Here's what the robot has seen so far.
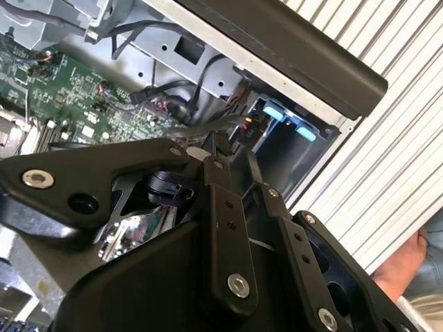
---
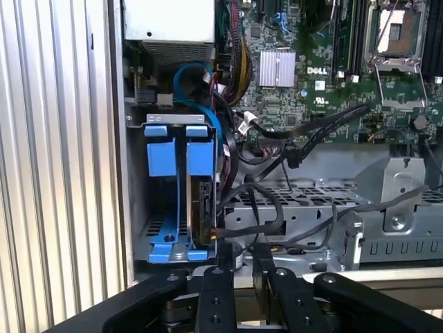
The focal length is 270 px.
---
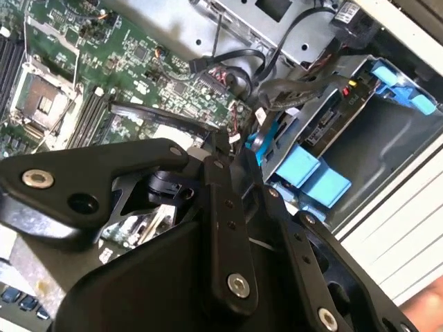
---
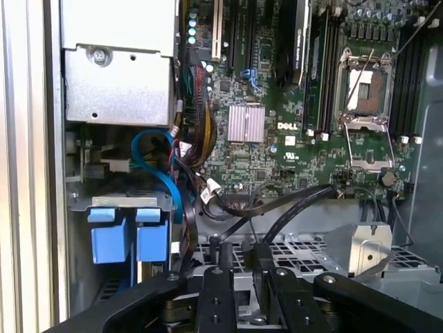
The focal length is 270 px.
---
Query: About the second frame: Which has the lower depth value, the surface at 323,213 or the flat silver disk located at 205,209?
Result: flat silver disk located at 205,209
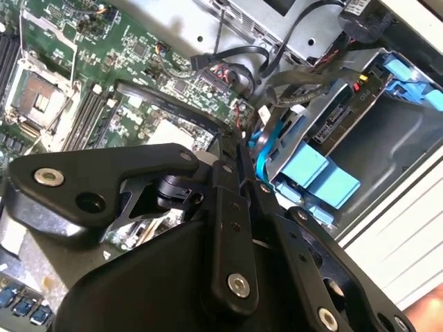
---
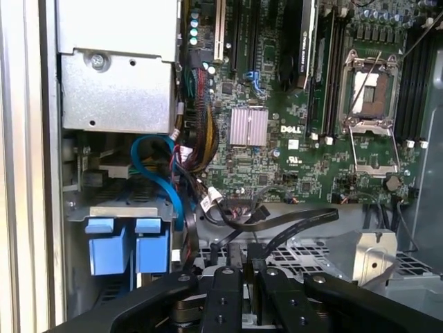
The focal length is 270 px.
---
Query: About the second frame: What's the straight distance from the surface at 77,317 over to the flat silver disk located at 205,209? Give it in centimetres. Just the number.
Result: 15.0
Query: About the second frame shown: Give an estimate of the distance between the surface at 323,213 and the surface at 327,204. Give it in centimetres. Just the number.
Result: 1.2
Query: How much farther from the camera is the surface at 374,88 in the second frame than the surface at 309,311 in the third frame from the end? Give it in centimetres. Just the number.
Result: 27.3
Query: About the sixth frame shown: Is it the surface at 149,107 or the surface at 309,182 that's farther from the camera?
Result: surface at 309,182
